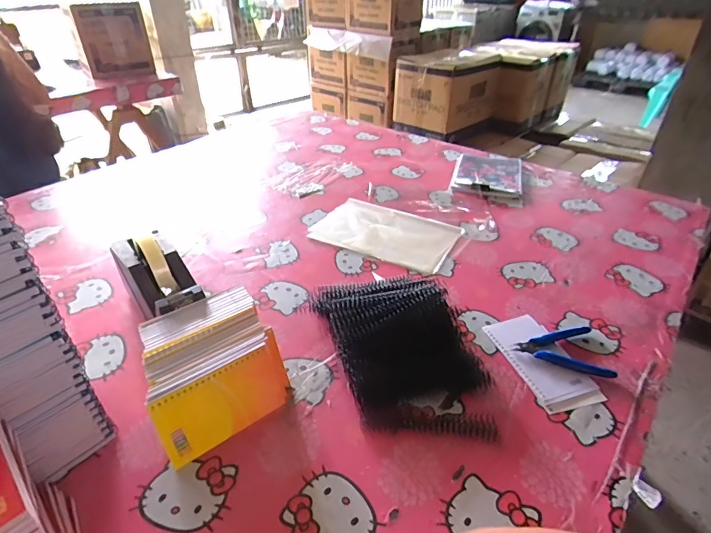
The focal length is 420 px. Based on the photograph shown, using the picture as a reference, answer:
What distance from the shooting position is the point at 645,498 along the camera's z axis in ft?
1.332

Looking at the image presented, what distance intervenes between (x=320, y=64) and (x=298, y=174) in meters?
1.672

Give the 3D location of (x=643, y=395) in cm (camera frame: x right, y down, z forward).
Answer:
(35.0, 15.7, 51.3)

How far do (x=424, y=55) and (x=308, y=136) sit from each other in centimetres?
130.5

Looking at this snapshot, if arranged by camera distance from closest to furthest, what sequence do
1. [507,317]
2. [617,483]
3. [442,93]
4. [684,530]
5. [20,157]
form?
[617,483] → [507,317] → [684,530] → [20,157] → [442,93]

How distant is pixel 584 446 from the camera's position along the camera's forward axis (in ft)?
1.506

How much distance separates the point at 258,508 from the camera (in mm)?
403

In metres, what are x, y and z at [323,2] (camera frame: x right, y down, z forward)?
(-0.170, -1.392, 2.220)

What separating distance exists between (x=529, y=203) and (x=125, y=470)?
0.859 m

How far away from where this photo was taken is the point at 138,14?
1895 mm

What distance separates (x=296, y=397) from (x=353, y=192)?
56.6cm

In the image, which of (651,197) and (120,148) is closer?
(651,197)

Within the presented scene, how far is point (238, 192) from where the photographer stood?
97.6 cm

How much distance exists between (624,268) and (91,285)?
88.7 cm

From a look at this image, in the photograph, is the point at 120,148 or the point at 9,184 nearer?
the point at 9,184

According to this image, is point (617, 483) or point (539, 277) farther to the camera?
point (539, 277)

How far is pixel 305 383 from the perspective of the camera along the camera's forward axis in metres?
0.523

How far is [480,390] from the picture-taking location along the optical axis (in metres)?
0.503

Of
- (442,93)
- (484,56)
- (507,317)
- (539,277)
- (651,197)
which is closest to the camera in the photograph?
(507,317)

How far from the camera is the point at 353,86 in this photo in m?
2.341

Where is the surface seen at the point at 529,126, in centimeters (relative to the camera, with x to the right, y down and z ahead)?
(94.2, -75.9, 227.9)

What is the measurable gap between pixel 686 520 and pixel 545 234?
953 mm

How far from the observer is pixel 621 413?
489mm
